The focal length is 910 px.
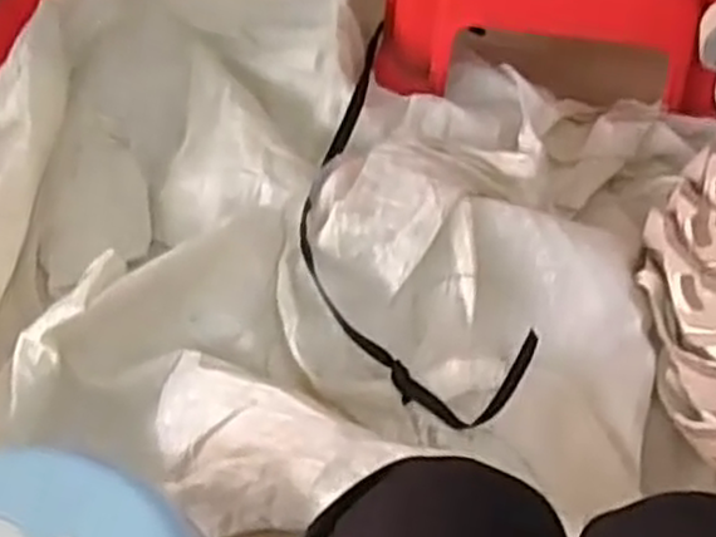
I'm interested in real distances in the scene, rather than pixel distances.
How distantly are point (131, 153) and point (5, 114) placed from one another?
157mm

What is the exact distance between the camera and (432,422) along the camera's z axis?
0.756 metres

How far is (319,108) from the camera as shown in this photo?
3.089 feet

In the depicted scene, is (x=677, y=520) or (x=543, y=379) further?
(x=543, y=379)

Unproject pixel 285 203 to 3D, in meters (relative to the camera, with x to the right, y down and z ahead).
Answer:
(-0.066, -0.060, 0.847)

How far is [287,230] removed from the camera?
0.829 meters

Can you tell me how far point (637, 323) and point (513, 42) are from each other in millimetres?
412

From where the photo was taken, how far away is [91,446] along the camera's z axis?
0.790 meters

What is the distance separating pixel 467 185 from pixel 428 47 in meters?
0.188

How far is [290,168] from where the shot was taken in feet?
2.888

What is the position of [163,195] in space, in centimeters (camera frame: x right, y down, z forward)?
(-19.2, -7.3, 91.0)

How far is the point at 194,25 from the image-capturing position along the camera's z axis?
1.020 meters

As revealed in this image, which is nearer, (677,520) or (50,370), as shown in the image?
(677,520)

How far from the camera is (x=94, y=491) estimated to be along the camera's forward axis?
1.866ft

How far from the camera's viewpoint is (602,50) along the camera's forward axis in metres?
1.035

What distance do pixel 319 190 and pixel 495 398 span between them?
9.71 inches

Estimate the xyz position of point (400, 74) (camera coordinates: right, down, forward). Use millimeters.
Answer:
(47, -217, 1015)

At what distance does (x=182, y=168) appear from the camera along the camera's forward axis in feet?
3.010

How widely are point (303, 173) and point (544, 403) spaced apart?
316 millimetres

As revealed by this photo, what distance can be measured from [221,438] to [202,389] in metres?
0.041
